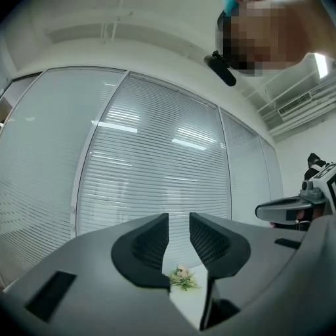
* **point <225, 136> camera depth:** 902 millimetres
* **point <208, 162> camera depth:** 758 millimetres
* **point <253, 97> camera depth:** 1589 millimetres
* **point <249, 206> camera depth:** 814 millimetres
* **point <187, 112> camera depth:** 827 millimetres
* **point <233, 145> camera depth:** 934 millimetres
